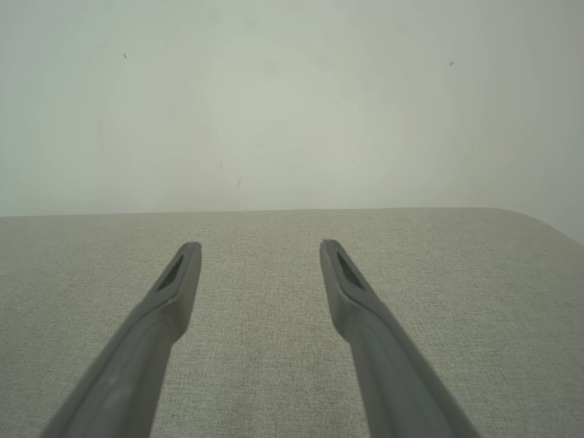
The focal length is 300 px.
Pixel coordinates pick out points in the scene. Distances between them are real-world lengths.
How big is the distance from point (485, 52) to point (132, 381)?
0.682m

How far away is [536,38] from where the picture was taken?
0.529 metres

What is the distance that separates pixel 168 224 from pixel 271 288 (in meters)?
0.235

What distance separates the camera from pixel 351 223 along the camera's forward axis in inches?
16.51

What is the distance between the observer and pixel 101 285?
29.1 centimetres

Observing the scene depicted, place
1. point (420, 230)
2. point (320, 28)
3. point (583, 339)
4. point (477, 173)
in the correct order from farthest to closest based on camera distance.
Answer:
1. point (477, 173)
2. point (320, 28)
3. point (420, 230)
4. point (583, 339)

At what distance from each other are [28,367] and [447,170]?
0.684 metres

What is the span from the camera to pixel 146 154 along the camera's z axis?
2.024 feet

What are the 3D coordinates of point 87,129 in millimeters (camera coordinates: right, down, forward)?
(-427, -187, 602)

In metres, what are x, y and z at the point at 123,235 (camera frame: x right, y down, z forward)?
(-0.240, 0.023, 0.407)

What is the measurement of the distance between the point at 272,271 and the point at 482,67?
20.87 inches

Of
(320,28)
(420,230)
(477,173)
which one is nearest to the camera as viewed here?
(420,230)

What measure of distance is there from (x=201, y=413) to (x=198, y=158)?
0.524 metres

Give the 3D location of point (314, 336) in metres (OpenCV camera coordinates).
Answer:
(0.018, 0.094, 0.232)

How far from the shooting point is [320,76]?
559mm

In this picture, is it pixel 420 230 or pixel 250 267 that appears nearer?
pixel 250 267

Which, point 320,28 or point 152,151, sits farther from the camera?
point 152,151

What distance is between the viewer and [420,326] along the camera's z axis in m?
0.242

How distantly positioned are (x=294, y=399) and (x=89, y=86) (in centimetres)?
67.5

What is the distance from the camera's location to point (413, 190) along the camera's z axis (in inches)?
24.62

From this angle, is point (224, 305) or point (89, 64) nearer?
point (224, 305)

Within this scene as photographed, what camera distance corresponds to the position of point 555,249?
356 mm

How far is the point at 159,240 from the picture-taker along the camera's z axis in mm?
388
